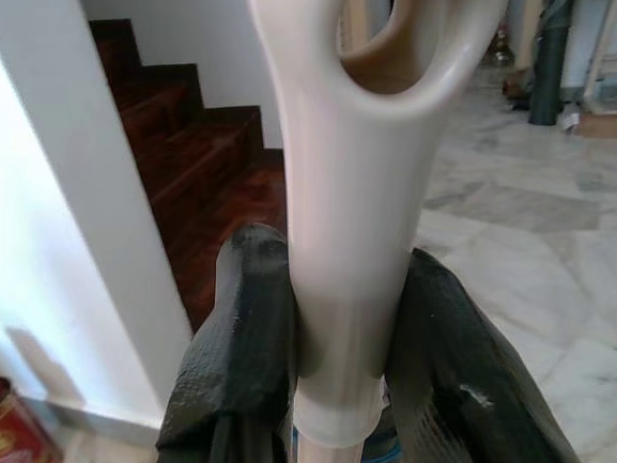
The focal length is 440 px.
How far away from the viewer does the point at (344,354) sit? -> Roughly 3.1 inches from the viewpoint.
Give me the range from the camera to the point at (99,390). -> The point at (99,390) sits about 33.5 inches away.
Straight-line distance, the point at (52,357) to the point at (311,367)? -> Somewhere around 36.7 inches.
